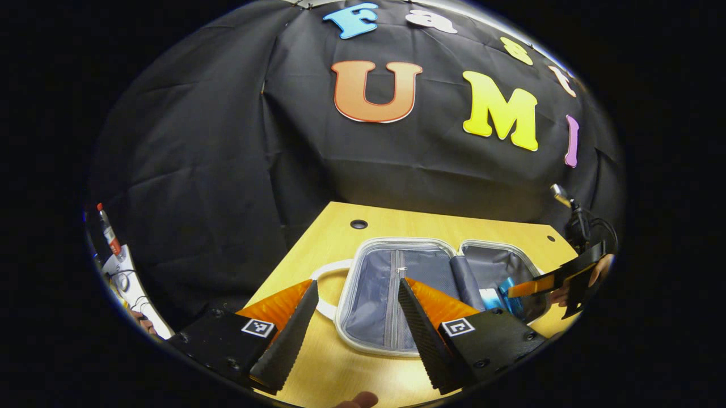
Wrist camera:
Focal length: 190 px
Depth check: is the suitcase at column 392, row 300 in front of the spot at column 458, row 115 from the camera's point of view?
Yes.
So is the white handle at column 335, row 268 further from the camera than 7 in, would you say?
Yes.
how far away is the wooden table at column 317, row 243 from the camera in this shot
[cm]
Roughly 45.2 cm.
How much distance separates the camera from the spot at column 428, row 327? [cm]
Roughly 7.2 cm.
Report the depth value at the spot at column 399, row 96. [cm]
Roughly 48.6 cm.
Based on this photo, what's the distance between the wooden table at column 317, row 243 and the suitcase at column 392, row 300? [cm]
Roughly 26.4 cm.
